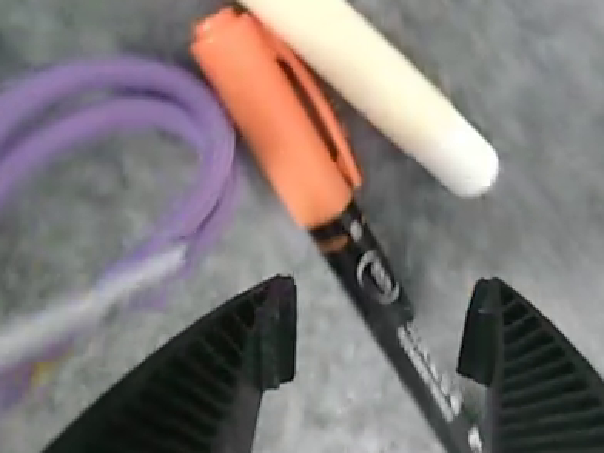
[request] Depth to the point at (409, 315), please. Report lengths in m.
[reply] Estimated at 0.142 m.
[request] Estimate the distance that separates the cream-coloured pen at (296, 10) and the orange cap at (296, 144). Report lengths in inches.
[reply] Around 0.9 in.
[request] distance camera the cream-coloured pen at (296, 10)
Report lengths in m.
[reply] Roughly 0.119 m from the viewpoint.
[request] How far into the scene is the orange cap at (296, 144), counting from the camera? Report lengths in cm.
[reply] I'd estimate 12.8 cm.
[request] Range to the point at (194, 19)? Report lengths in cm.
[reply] I'd estimate 12.6 cm.
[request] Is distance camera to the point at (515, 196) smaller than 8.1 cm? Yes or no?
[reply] No.
